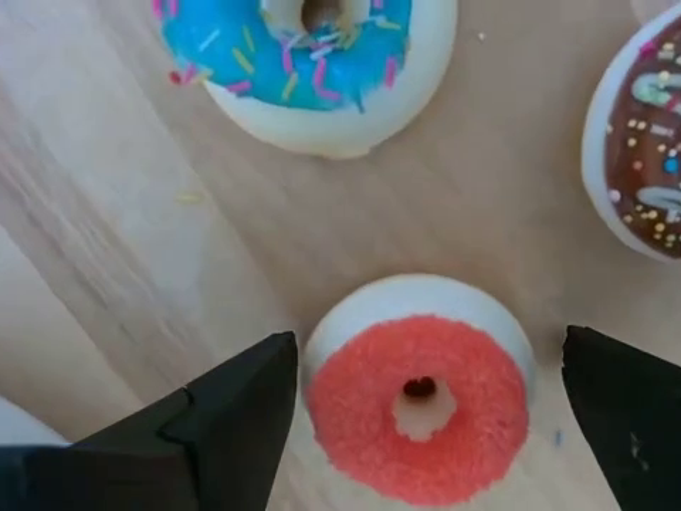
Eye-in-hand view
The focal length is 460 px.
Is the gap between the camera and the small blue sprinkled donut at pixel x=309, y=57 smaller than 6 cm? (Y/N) N
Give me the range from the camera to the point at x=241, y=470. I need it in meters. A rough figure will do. Approximately 0.08 m.
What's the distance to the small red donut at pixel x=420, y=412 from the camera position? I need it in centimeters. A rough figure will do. Approximately 9 cm.
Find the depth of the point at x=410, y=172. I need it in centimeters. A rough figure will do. 10 cm or so.
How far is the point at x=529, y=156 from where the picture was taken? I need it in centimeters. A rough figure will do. It's about 9 cm away.
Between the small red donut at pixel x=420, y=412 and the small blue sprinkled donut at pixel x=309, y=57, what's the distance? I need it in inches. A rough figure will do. About 3 in apart.
